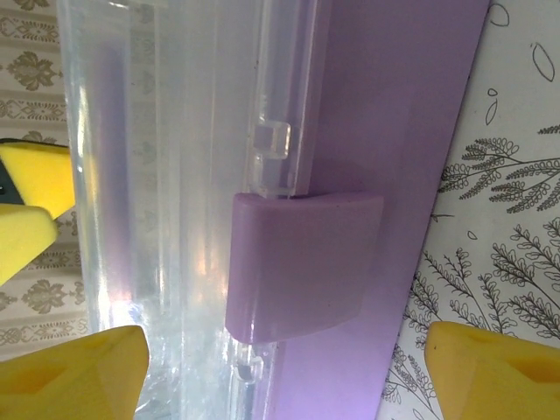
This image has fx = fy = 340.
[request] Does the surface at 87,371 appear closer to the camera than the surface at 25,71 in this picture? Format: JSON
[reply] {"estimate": true}
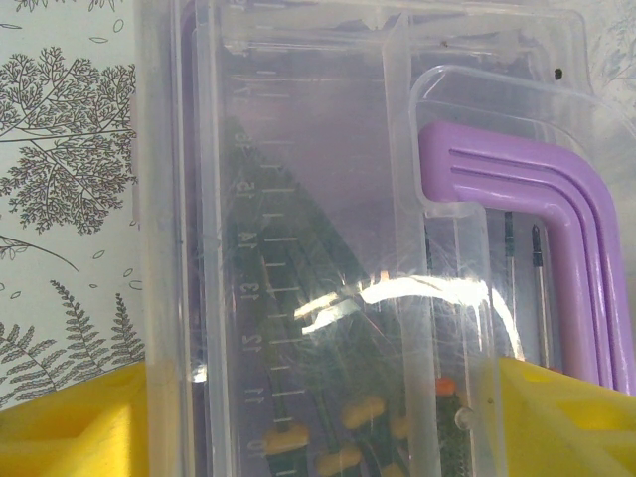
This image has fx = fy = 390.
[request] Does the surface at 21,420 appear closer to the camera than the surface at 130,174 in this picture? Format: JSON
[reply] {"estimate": true}
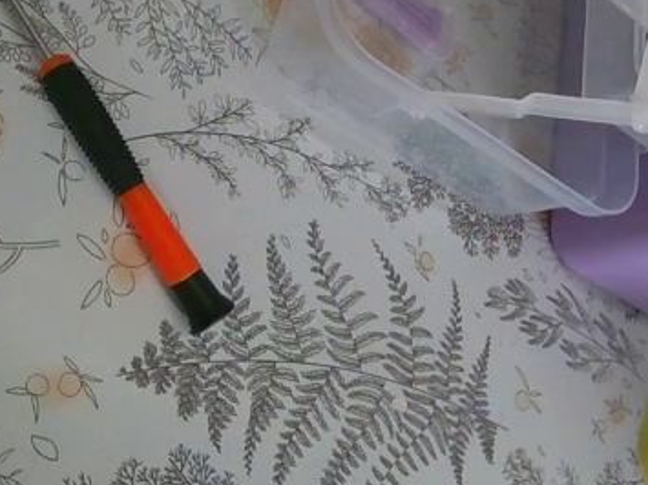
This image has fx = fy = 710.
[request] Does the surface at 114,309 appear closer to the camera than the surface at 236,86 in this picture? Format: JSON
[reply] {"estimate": true}
